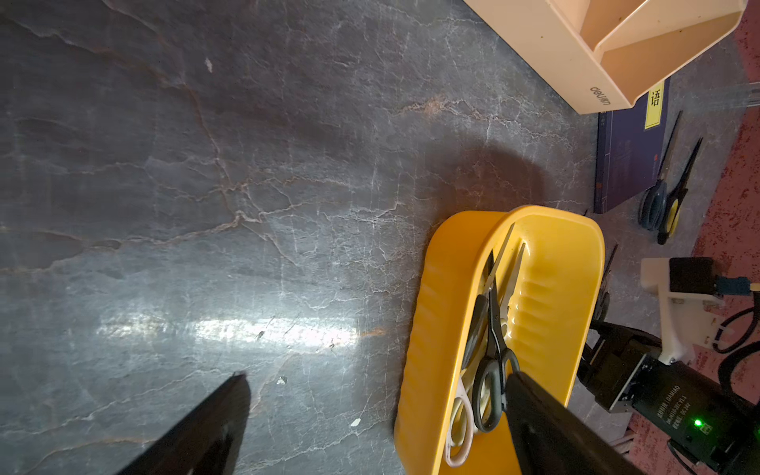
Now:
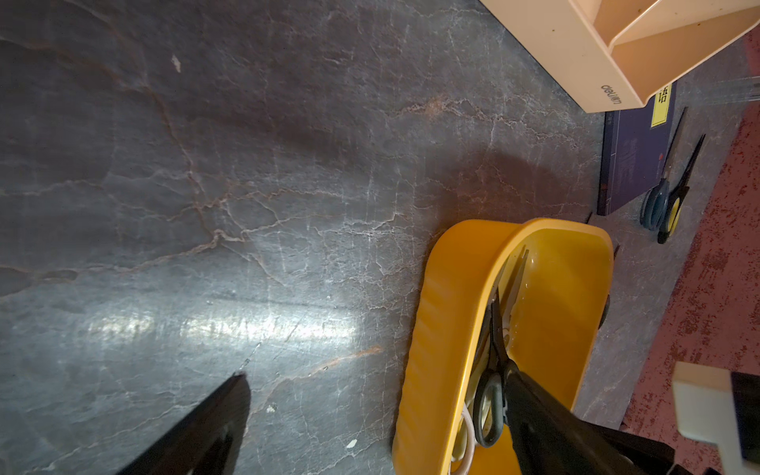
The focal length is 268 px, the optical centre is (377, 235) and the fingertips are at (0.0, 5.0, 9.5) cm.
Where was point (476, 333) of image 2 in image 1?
[468, 315]
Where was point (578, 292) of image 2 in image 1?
[571, 283]
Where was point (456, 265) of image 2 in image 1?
[453, 249]
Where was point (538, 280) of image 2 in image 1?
[534, 271]
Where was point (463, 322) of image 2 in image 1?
[457, 305]
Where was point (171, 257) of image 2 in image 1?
[198, 233]
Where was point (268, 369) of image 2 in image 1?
[279, 343]
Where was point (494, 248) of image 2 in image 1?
[484, 233]
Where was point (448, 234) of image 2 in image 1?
[446, 223]
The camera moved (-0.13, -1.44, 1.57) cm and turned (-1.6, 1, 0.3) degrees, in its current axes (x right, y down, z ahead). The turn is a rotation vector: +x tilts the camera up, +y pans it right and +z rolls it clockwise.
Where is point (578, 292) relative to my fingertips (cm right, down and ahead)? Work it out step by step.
In image 1: (571, 283)
Lens distortion: small
With the camera's turn undone = (571, 283) rotated by (1.6, -1, -0.3) degrees = (563, 274)
Disparity in y = 274 - 292 = -18 px
Pixels from centre = 274 - 235 = 39 px
Depth = (focal length * move down - pixels from centre * move ahead) / disparity = (268 * (-1.44) - 39 * 1.57) / (-18) = (-385.92 - 61.23) / (-18) = -447.15 / (-18) = 24.8 cm
Right of the camera ≈ 18.7 cm
Down from the camera ≈ 4.9 cm
From the fingertips = (right, down, depth) - fingertips = (18.7, 4.9, 24.8) - (0.0, 5.0, 9.5) = (18.7, -0.1, 15.3) cm
If I closed now, would that point be between the fingertips? no
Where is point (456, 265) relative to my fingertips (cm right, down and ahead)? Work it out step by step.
In image 1: (453, 249)
Lens distortion: small
With the camera's turn undone = (453, 249) rotated by (1.6, -1, -0.3) degrees = (448, 241)
Disparity in y = 241 - 265 = -24 px
Pixels from centre = 241 - 235 = 6 px
Depth = (focal length * move down - pixels from centre * move ahead) / disparity = (268 * (-1.44) - 6 * 1.57) / (-24) = (-385.92 - 9.42) / (-24) = -395.34 / (-24) = 16.5 cm
Right of the camera ≈ 4.9 cm
Down from the camera ≈ 1.7 cm
From the fingertips = (right, down, depth) - fingertips = (4.9, 1.7, 16.5) - (0.0, 5.0, 9.5) = (4.9, -3.3, 7.0) cm
If I closed now, would that point be between the fingertips? no
